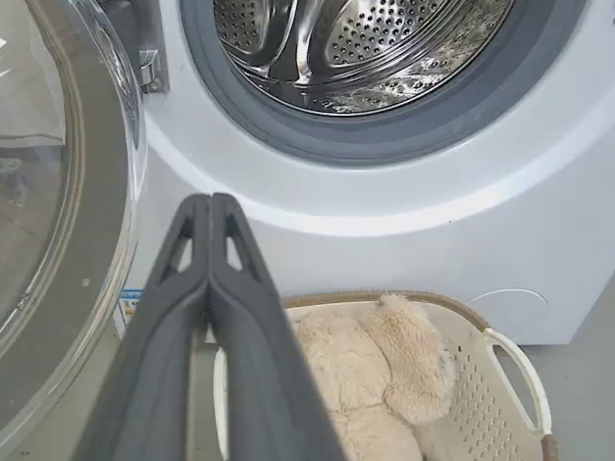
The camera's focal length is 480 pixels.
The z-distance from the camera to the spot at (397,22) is 74.2 centimetres.
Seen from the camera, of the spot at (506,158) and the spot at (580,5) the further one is the spot at (506,158).
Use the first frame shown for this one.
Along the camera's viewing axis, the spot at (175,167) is 47.1 centimetres out.
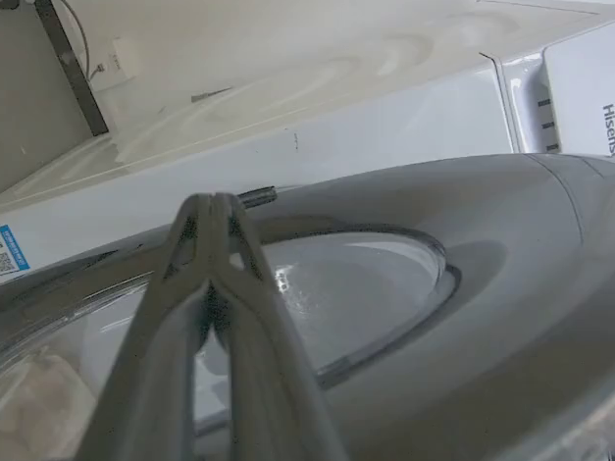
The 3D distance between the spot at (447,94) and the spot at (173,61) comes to 70.1 centimetres.
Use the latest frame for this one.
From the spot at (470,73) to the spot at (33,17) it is 89.9 centimetres.
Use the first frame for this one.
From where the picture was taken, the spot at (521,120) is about 49.1 centimetres away.
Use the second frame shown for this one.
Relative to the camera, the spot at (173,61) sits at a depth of 97.6 centimetres.
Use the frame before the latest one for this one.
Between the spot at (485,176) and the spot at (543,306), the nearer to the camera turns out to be the spot at (485,176).
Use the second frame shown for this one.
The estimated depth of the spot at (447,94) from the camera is 46.3 centimetres.
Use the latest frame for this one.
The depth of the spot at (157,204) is 53.7 centimetres.
